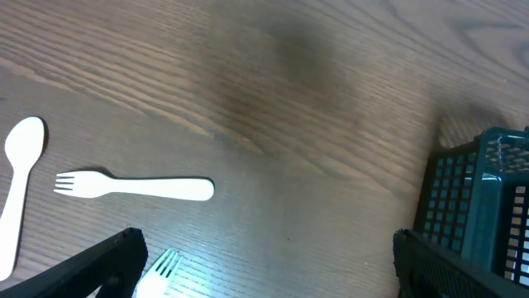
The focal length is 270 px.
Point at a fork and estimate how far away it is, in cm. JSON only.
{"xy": [87, 185], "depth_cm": 27.5}
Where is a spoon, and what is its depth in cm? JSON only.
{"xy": [25, 141], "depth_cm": 27.4}
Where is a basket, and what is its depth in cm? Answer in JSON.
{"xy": [471, 216], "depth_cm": 23.9}
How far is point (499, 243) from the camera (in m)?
0.311
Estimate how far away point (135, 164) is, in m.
0.285
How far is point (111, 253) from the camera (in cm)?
7.6
